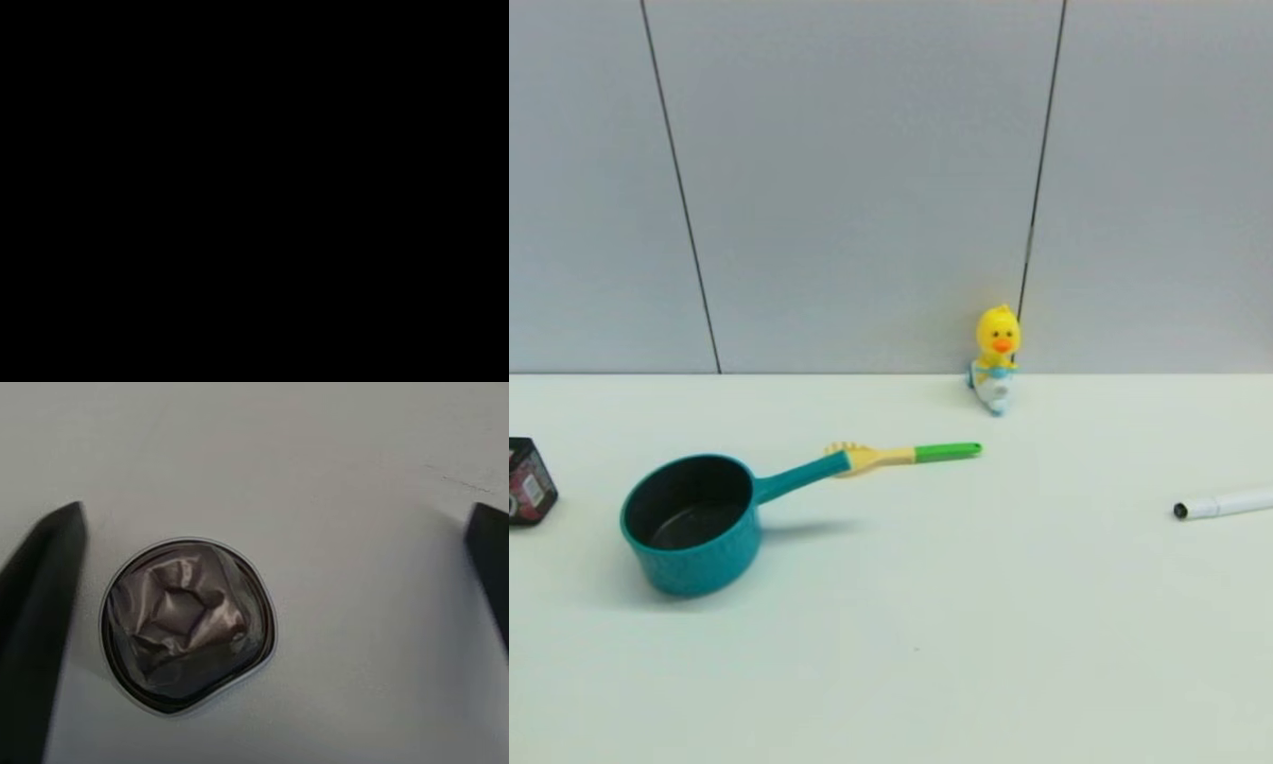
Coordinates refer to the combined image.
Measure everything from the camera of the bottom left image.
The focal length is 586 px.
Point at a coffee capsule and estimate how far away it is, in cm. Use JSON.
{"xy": [186, 625], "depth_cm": 9.5}
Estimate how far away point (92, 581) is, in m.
0.12
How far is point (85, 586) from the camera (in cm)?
12.4
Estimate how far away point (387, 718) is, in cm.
11.9
